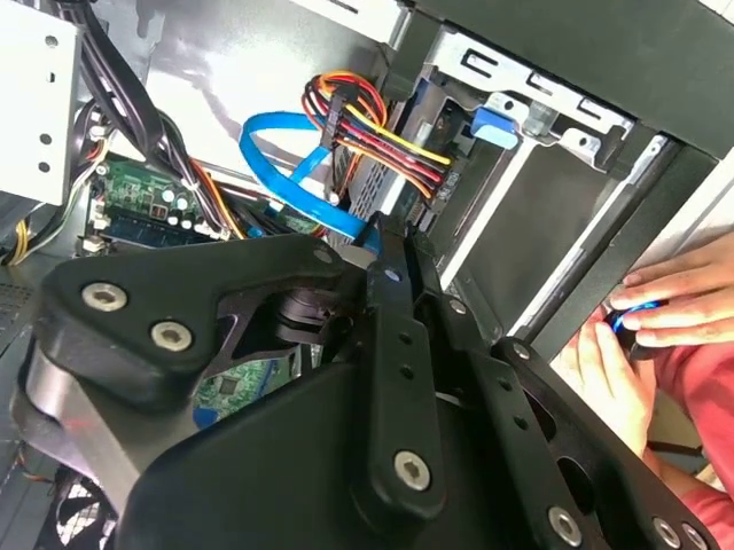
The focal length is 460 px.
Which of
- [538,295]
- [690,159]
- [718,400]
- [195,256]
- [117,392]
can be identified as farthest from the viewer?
[718,400]

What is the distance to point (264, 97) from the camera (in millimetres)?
302

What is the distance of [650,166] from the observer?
17.3 cm

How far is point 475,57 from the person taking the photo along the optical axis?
14.3 cm

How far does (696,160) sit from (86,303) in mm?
200

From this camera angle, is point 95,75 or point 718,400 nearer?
point 95,75

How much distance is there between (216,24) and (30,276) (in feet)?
0.700

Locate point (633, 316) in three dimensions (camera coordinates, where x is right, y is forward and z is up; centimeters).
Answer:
(24.5, 41.1, -4.0)

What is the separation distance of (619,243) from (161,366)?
0.182 metres

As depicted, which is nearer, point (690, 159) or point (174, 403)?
point (174, 403)

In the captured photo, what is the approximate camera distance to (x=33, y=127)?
143 mm

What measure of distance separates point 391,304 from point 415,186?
0.287 ft

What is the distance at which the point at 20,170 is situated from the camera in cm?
14.9

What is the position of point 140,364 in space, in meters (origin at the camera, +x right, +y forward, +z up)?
(-0.031, 0.063, -0.013)

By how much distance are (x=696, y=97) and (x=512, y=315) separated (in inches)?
5.25

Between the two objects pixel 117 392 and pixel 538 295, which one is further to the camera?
pixel 538 295

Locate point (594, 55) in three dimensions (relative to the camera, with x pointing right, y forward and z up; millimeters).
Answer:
(73, 143, 69)

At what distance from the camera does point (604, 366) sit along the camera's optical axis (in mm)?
437

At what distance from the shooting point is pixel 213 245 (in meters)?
0.094

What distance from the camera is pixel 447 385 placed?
105mm

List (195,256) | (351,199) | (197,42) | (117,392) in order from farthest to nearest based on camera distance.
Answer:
(197,42)
(351,199)
(195,256)
(117,392)

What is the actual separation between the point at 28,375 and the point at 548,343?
0.656 feet

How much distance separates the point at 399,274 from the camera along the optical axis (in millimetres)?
123
